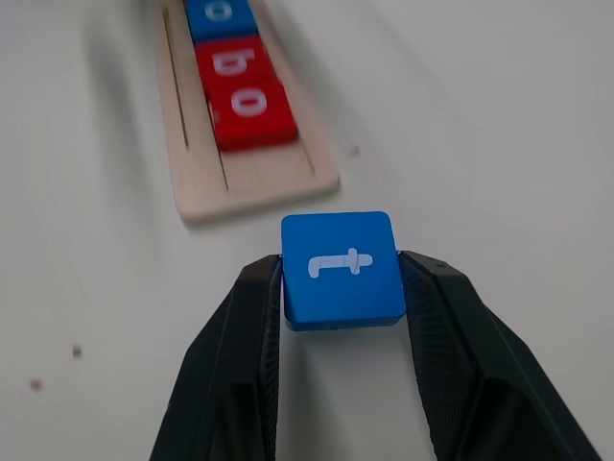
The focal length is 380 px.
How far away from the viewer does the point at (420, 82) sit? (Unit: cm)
18.2 cm
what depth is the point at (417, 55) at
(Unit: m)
0.193 m
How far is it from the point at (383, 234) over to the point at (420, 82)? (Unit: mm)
113 mm
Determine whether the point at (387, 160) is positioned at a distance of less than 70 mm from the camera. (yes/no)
No
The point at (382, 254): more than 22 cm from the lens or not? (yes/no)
No
